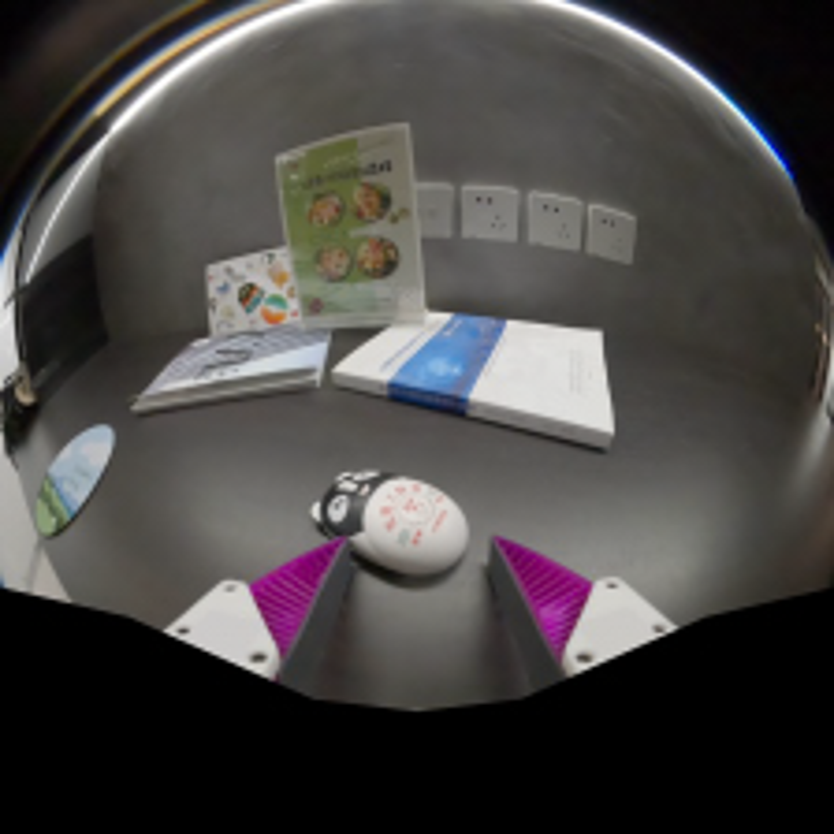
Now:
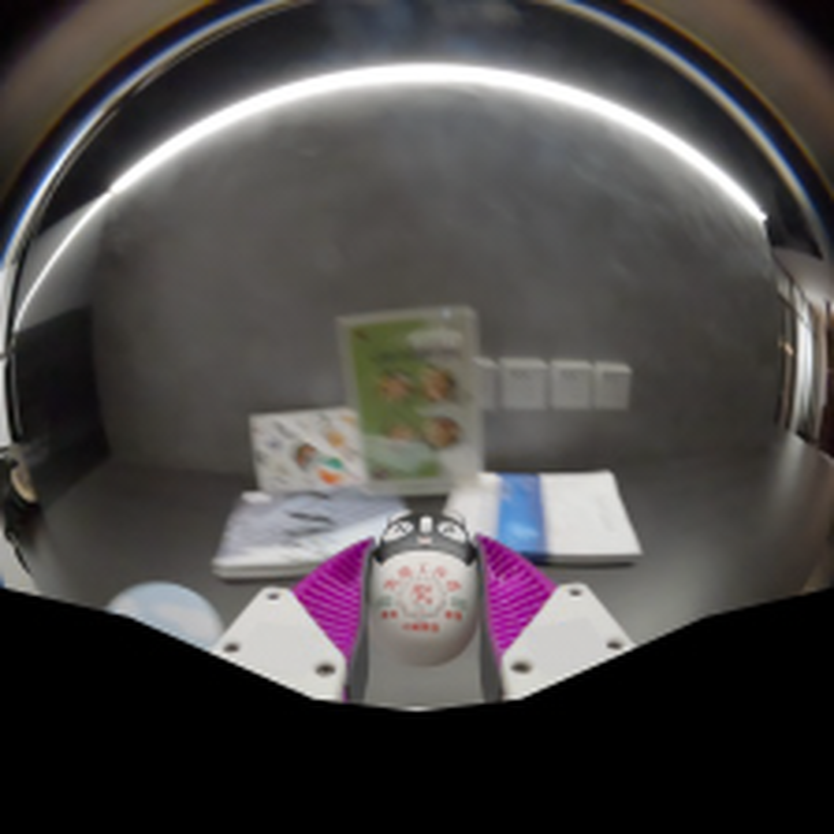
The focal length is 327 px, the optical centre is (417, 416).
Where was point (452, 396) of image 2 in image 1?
[387, 215]
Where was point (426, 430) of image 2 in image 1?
[360, 254]
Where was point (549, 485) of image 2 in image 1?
[509, 329]
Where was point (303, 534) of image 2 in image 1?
[218, 366]
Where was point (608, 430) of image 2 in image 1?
[606, 287]
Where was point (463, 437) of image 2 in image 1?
[400, 261]
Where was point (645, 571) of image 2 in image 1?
[620, 465]
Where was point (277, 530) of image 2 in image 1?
[199, 365]
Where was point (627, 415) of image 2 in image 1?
[631, 272]
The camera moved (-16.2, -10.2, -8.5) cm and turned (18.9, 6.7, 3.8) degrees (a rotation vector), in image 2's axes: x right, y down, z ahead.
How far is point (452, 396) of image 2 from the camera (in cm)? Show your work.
Match in image 1: (387, 215)
Lens distortion: too large to triangulate
Depth by eye ≈ 53.2 cm
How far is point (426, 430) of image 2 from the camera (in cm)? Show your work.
Match in image 1: (360, 254)
Lens distortion: too large to triangulate
Depth by eye ≈ 55.1 cm
